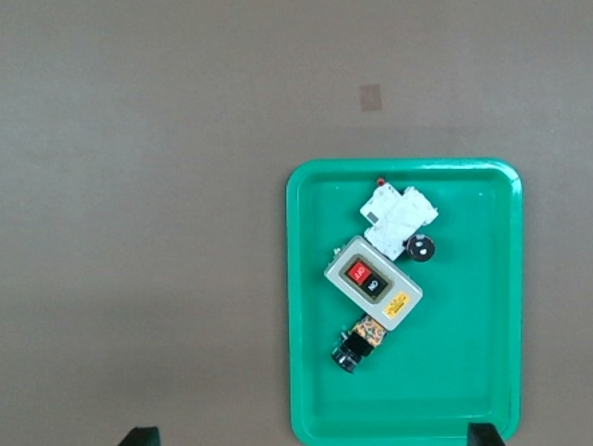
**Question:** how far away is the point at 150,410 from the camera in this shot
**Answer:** about 630 mm

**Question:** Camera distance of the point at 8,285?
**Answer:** about 637 mm

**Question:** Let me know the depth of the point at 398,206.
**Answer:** about 560 mm

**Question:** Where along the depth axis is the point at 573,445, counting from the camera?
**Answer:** about 590 mm

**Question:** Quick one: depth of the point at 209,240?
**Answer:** about 615 mm

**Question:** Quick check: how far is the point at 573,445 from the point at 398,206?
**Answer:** about 368 mm

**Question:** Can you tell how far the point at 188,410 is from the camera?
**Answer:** about 626 mm

